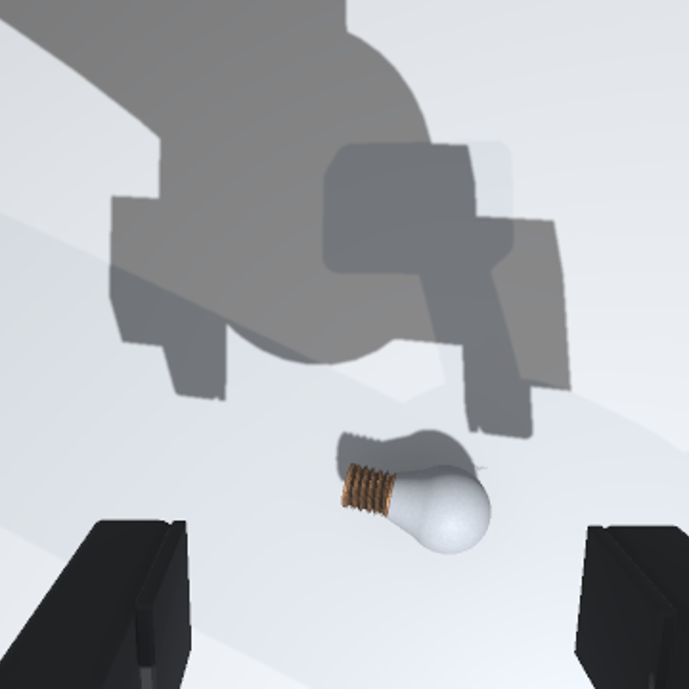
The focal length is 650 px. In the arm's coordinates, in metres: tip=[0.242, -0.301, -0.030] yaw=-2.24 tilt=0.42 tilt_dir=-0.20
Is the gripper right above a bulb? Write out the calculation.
Bulb: pixel (423, 504)
Spot straight below the gripper: (408, 534)
Gap right in the picture ~ 0.005 m
Gap up in the picture ~ 0.010 m
Picture right, in the arm's axes = (cos(yaw), sin(yaw)) = (cos(-2.24), sin(-2.24)) = (-0.620, -0.784)
Picture up, in the arm's axes = (-sin(yaw), cos(yaw)) = (0.784, -0.620)
Move = gap right * picture right + gap up * picture up = 0.005 * (-0.620, -0.784) + 0.010 * (0.784, -0.620) = (0.005, -0.010) m
New position = tip + move = (0.242, -0.301) + (0.005, -0.010) = (0.247, -0.311) m
Length of the move = sqrt(0.005**2 + (-0.010)**2) = 0.011 m
Lined up (within 0.02 m)? 0.011 < 0.02, so yes
